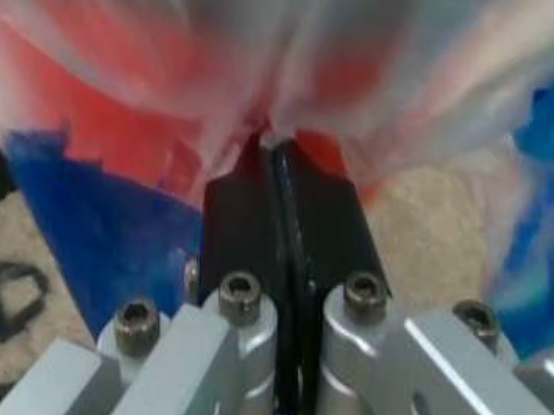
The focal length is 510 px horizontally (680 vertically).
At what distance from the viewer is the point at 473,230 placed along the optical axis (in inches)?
18.99

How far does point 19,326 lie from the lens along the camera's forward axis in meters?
0.444

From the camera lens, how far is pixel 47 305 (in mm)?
454

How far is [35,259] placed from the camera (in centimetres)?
47.4
